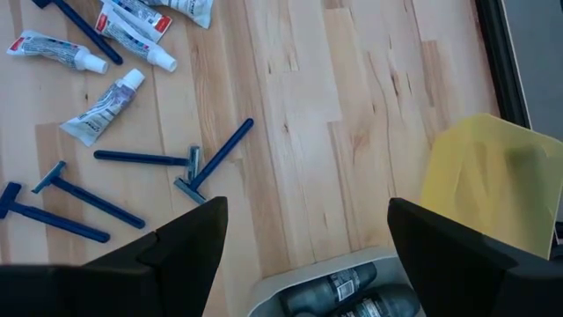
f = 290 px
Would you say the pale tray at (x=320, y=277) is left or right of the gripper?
The pale tray at (x=320, y=277)? right.
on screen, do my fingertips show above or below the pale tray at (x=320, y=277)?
In the frame, the fingertips are above the pale tray at (x=320, y=277).
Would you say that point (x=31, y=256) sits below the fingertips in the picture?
Yes.
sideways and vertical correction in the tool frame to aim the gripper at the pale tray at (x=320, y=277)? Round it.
The gripper should go 1 in right and 7 in down.
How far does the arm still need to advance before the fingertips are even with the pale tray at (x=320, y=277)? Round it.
About 6 in along the axis.
